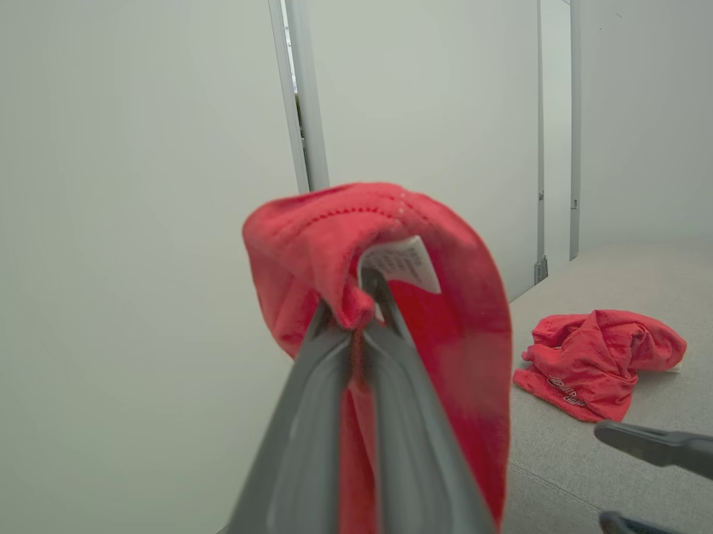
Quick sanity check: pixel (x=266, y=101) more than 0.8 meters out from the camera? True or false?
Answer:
false
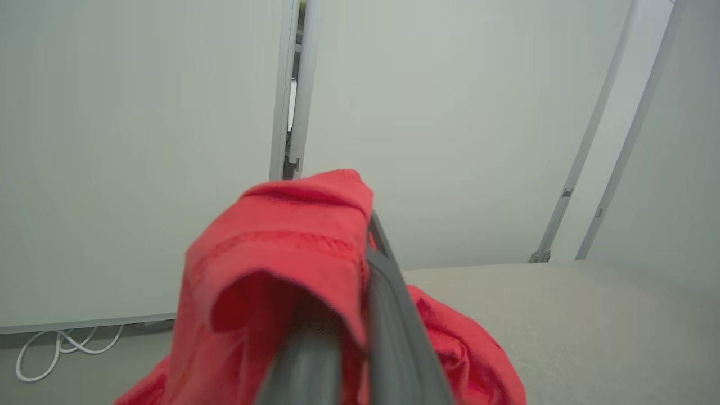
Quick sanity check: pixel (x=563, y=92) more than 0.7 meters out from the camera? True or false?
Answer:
true
